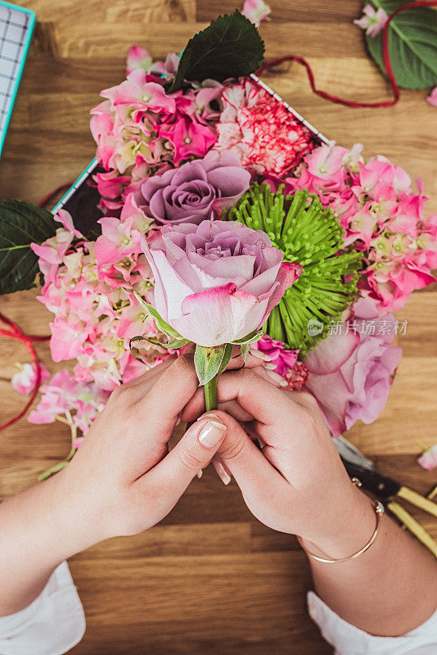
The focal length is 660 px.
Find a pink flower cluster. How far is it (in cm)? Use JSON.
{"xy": [100, 299], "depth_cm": 46.1}
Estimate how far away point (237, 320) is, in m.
0.356
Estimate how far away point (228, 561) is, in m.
0.669
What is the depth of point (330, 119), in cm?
63.3
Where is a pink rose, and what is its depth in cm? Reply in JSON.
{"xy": [217, 279], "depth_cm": 34.7}
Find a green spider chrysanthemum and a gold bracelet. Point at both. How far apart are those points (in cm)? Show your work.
Green spider chrysanthemum: at (309, 251), depth ≈ 44.6 cm
Gold bracelet: at (359, 552), depth ≈ 54.6 cm
Difference in the image plane ≈ 24.4 cm
Depth difference = 54.6 - 44.6 = 10.0 cm
Total distance = sqrt(difference in the image plane^2 + depth difference^2) = sqrt(24.4^2 + 10.0^2) = 26.4 cm
